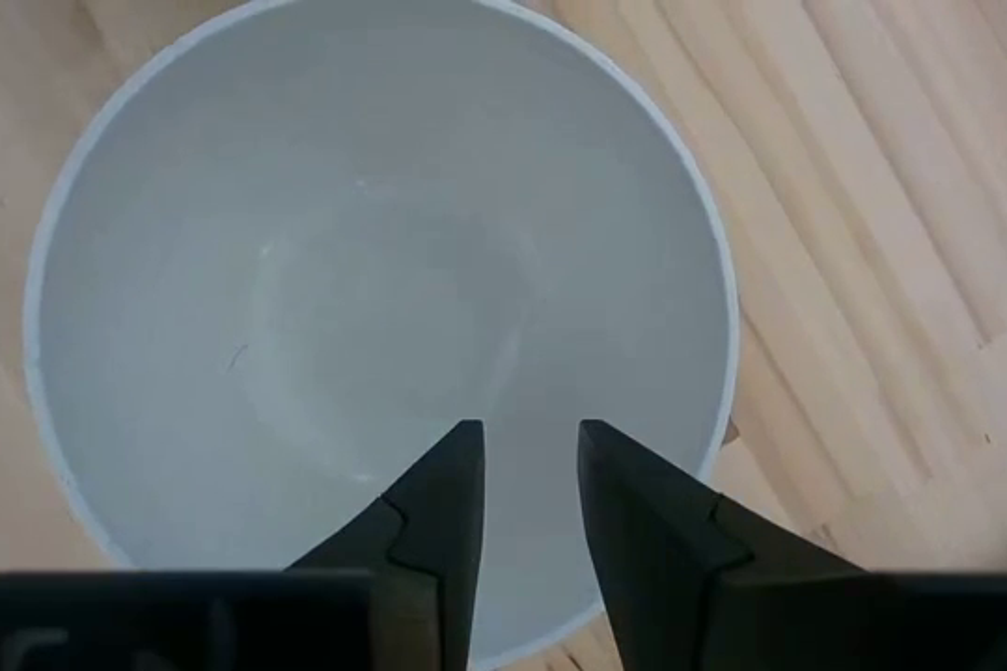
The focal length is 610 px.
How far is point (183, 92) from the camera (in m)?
0.139
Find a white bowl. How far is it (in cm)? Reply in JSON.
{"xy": [381, 243], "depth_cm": 22.4}
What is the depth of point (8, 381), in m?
0.228
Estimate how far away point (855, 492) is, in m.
0.256
